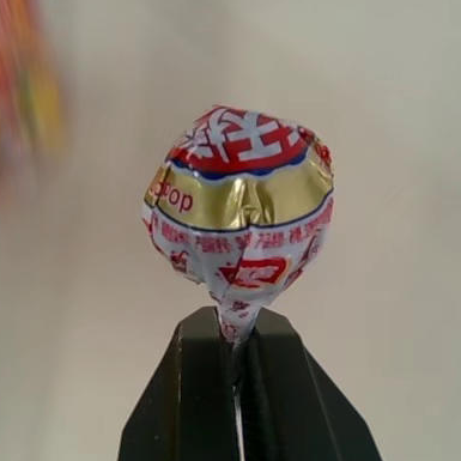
check: width of the red-and-gold wrapped lollipop at [238, 204] < 1 cm?
Answer:
no
What's the distance from my viewpoint to the red-and-gold wrapped lollipop at [238, 204] in cm? Number only.
Answer:
7.1
